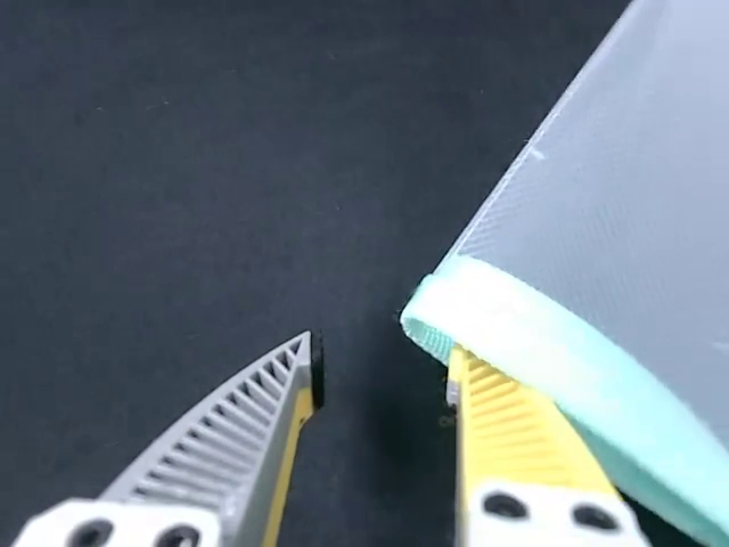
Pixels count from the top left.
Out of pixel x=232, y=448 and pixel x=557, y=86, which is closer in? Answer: Pixel x=232, y=448.
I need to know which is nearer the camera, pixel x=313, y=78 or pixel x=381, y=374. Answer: Pixel x=381, y=374.
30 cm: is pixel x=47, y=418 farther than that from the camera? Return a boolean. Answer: False
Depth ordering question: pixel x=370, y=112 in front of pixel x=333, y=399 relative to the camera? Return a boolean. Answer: False
